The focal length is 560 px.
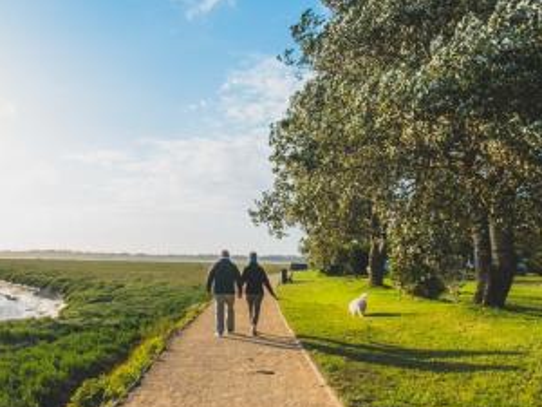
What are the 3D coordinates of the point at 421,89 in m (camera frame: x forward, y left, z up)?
(11.81, -3.05, 2.33)

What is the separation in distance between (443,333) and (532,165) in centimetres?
500

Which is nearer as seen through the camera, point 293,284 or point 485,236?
point 485,236

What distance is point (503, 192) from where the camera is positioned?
1657cm

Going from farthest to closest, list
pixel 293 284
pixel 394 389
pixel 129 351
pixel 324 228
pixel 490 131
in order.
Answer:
pixel 293 284 > pixel 324 228 > pixel 129 351 > pixel 490 131 > pixel 394 389

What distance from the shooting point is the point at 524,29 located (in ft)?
34.8

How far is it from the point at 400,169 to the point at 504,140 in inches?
167

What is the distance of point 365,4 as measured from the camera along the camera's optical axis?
51.6 ft

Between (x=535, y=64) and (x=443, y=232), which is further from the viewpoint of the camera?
(x=443, y=232)

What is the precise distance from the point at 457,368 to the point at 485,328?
457cm

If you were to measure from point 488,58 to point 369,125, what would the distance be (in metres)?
4.02

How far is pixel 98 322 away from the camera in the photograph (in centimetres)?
2265

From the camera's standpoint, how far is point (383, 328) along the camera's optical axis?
1762 cm

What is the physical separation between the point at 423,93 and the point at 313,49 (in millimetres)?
10875

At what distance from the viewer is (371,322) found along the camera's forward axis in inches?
749

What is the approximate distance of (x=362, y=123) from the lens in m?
14.2

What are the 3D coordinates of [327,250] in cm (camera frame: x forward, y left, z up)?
(3733, -363, -311)

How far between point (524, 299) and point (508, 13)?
15.8 meters

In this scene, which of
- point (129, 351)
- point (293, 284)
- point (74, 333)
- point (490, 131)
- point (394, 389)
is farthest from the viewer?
point (293, 284)

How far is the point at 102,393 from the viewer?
10474mm

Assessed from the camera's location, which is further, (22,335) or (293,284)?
(293,284)

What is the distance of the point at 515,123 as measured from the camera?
1225cm

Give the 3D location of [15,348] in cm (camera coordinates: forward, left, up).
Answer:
(1759, 832, -470)
